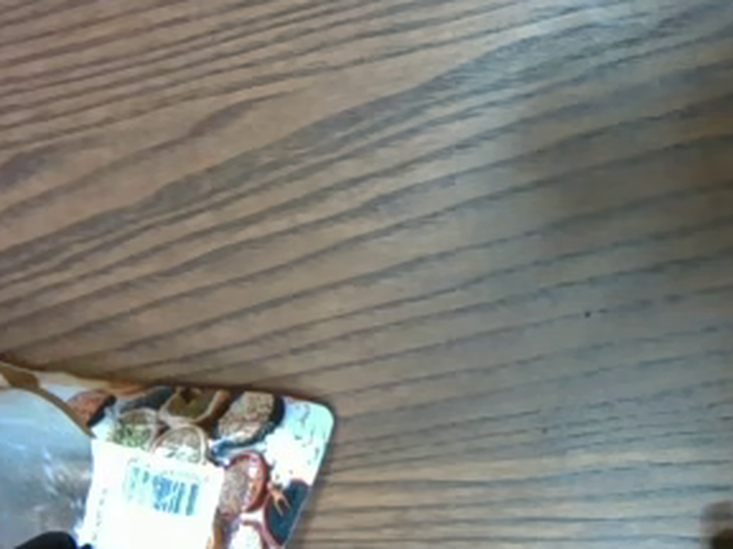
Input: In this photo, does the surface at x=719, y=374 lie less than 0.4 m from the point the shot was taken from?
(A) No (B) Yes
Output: (B) Yes
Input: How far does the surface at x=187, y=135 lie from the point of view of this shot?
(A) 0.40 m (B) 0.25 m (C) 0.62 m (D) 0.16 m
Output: (B) 0.25 m
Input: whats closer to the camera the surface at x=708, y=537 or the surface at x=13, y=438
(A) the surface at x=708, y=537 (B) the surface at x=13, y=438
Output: (A) the surface at x=708, y=537
